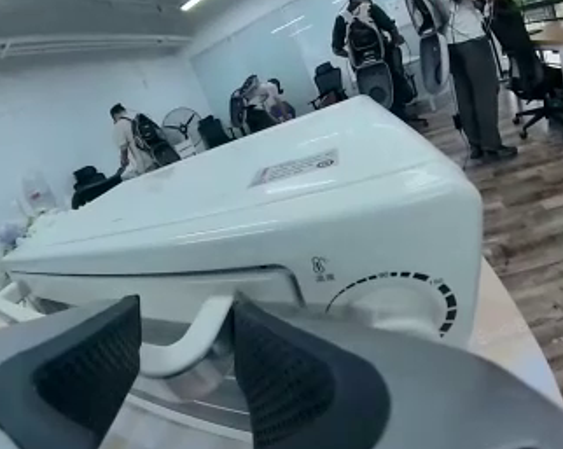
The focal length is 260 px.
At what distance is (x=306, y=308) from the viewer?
12.5 centimetres

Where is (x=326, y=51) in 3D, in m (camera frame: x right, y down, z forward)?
(0.975, -2.981, 4.264)

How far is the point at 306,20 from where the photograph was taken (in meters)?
4.01

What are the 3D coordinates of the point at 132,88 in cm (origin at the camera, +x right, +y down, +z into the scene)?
(-242.8, -230.8, 356.9)

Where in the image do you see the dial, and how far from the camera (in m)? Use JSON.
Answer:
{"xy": [390, 294], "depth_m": 0.107}

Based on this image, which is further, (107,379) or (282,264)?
(282,264)

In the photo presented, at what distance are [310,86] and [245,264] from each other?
5245 millimetres

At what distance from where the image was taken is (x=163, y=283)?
0.13 metres

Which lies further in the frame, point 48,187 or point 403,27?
point 403,27

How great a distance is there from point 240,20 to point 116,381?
224.34 inches

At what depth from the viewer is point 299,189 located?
0.418 feet

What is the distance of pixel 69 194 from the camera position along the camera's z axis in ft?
8.60

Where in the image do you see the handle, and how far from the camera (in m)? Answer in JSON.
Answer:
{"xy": [166, 350], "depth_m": 0.100}

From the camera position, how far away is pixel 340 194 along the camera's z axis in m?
0.11

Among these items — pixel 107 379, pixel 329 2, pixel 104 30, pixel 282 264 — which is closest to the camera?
pixel 107 379

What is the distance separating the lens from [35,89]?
6.837 ft

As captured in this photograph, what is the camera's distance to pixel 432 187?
0.09 meters

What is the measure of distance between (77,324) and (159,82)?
17.577 feet

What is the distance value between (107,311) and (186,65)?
6.16 meters
